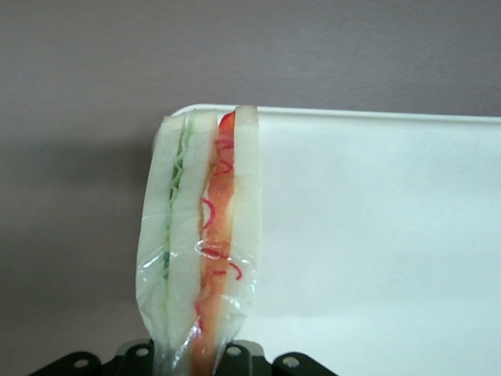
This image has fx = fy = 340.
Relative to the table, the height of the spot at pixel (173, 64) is 0.0 centimetres.
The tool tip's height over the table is 11.1 centimetres.
